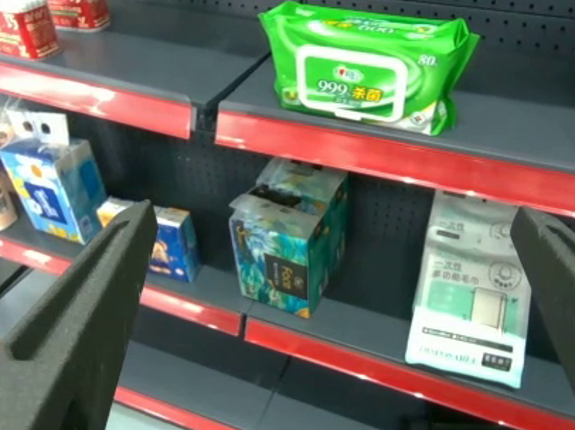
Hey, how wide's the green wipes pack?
About 11.0 cm.
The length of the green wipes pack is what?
About 18.9 cm.
